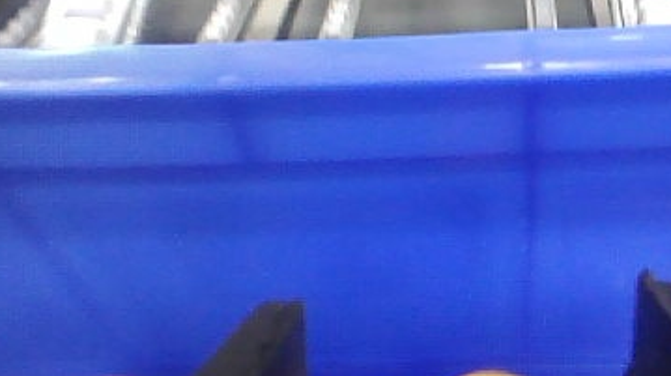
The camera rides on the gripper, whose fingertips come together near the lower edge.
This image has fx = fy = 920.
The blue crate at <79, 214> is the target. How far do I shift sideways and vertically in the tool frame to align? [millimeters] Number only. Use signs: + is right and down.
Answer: -104, 44
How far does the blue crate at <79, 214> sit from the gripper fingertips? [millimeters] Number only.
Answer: 169
